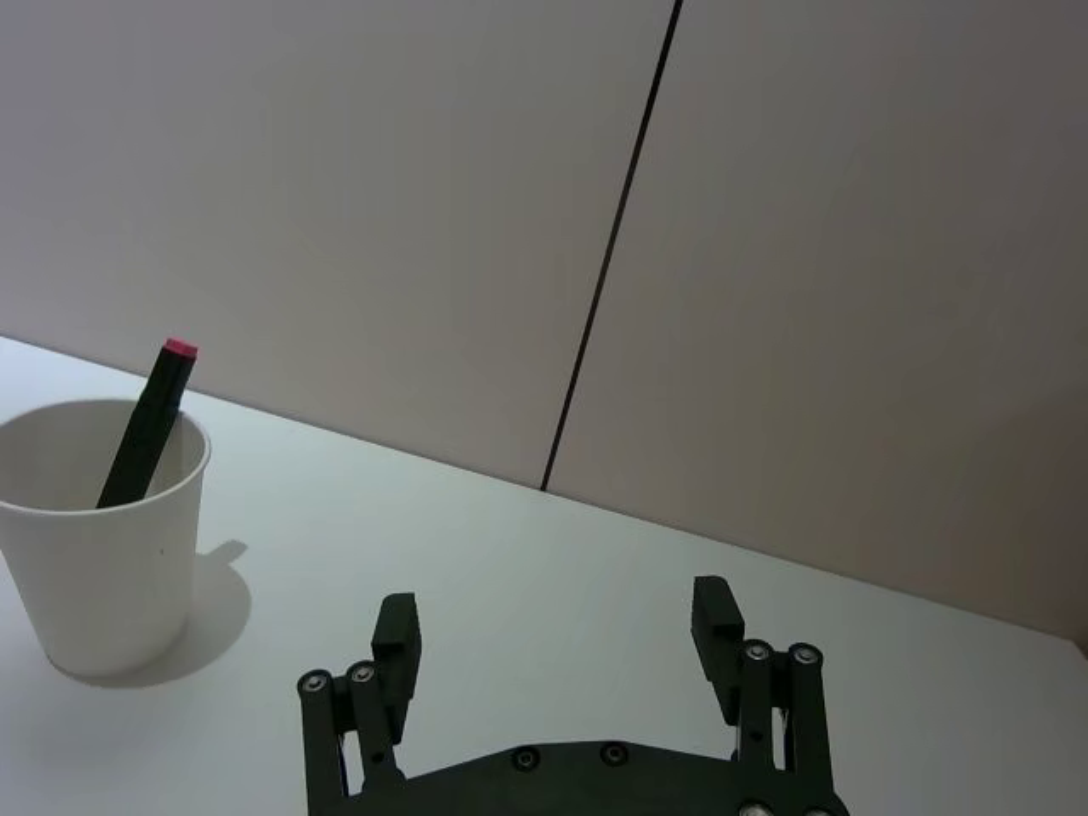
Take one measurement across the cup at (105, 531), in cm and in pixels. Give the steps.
Actual size ≈ 13.2 cm
Opposite edges: (105, 400), (105, 675)
Apparent size = 675 - 400 = 275 px
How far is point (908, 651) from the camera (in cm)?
46.8
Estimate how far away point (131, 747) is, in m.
0.302
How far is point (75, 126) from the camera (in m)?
0.448
